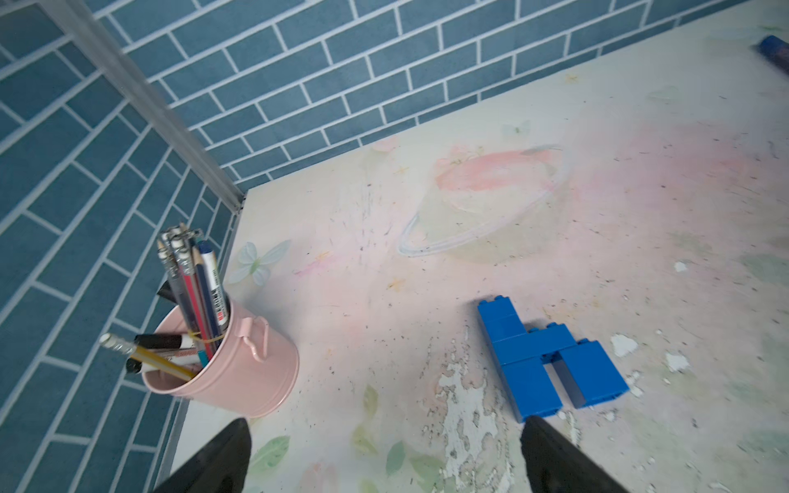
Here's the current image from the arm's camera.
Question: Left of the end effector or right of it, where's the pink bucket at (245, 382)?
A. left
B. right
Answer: A

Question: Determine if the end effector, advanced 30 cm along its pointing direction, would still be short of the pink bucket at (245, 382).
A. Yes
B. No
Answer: B

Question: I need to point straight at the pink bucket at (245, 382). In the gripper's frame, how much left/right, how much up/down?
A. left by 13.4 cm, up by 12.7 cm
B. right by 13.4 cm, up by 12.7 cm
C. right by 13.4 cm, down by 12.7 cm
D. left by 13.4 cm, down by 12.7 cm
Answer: D

